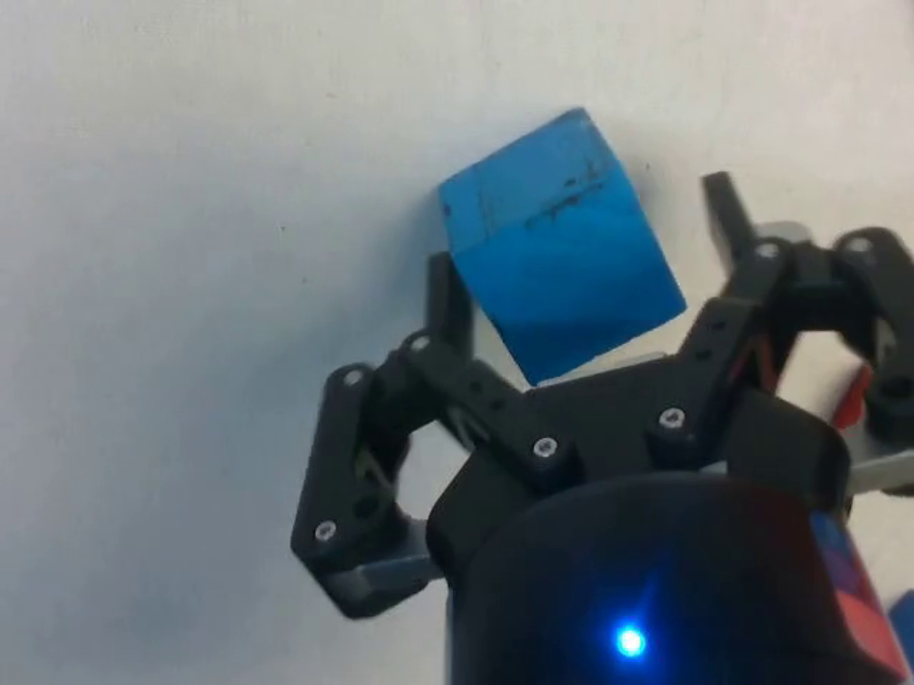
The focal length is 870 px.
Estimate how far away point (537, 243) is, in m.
0.210
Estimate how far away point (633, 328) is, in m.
0.221
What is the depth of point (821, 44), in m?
0.251
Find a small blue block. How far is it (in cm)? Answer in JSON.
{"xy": [557, 253], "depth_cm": 21.1}
